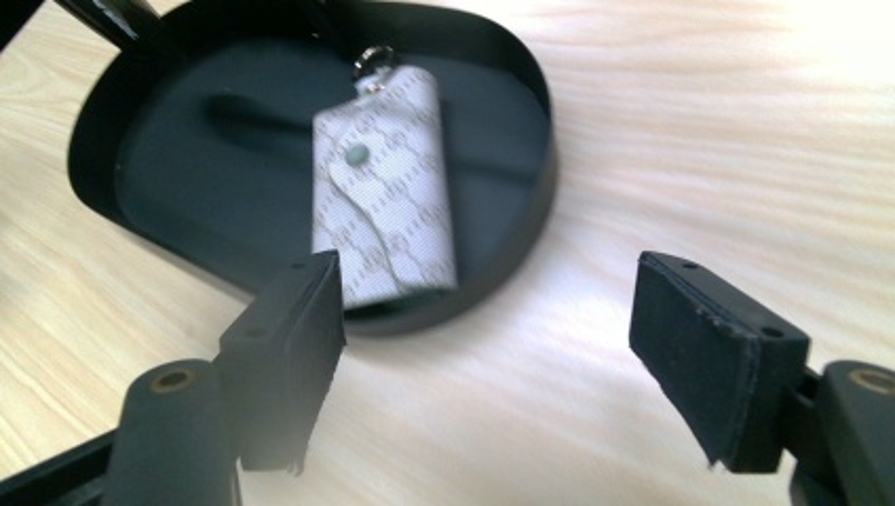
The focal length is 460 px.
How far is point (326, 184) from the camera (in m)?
0.202
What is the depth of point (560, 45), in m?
0.220
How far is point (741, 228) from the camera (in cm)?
16.4
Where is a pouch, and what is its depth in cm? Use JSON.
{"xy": [385, 190], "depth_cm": 18.7}
